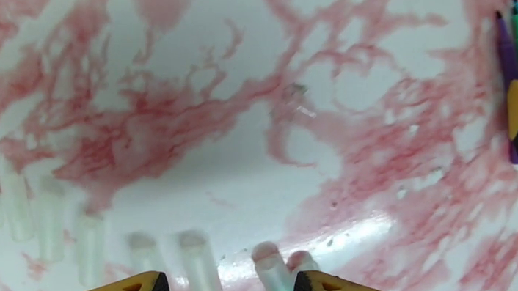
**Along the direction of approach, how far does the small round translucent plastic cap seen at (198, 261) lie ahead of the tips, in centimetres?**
5 centimetres.

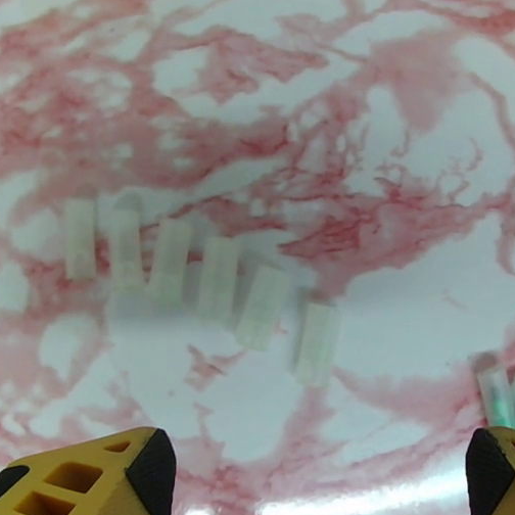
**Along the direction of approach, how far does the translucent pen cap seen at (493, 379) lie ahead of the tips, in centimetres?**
8 centimetres.

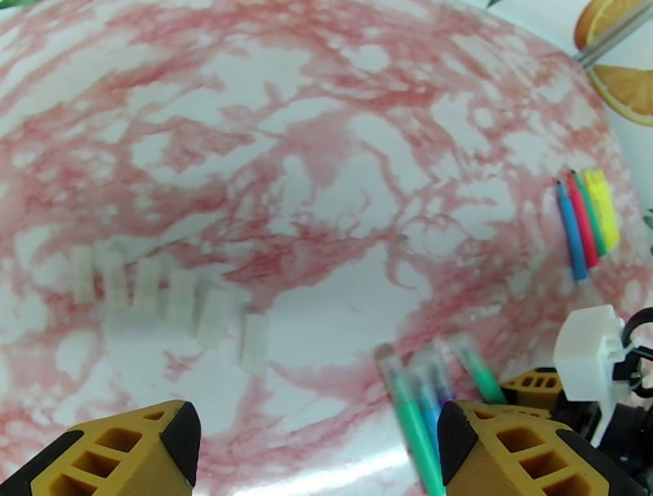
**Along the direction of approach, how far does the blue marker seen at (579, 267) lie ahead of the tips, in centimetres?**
20 centimetres.

